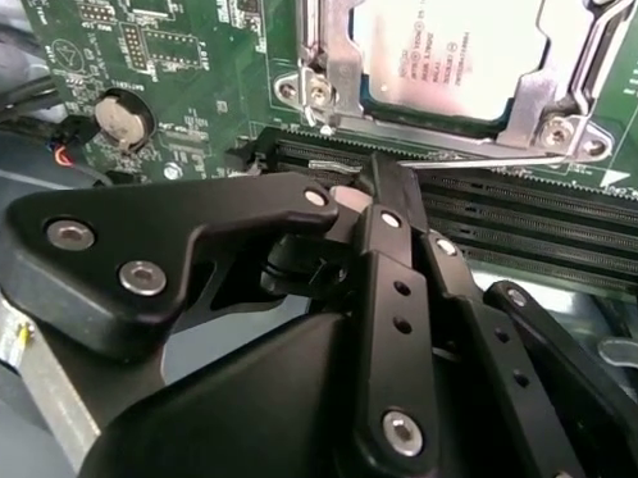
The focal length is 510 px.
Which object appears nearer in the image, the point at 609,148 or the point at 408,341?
the point at 408,341

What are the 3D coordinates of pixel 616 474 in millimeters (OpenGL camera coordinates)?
(52, -41, -87)

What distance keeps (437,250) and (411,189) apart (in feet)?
0.09

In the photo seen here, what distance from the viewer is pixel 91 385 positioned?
0.229 feet

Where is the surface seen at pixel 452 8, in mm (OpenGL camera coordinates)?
(33, 57, -121)

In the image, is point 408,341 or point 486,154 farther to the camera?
point 486,154

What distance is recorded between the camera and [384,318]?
84 mm

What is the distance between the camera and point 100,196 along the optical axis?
8.5 centimetres

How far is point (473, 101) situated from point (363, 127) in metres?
0.04

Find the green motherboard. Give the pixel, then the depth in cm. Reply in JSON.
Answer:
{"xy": [183, 54], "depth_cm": 16.7}

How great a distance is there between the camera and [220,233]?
0.09 metres

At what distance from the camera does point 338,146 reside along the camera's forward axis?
17.1 cm

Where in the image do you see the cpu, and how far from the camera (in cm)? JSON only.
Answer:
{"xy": [452, 28], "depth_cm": 12.4}

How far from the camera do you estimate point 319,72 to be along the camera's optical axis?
14.9 cm

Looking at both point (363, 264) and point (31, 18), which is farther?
point (31, 18)

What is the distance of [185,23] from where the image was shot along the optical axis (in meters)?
0.16

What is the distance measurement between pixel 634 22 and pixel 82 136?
18.9 cm

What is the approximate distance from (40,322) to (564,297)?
17.3 centimetres

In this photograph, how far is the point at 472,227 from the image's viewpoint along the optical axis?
0.577 ft
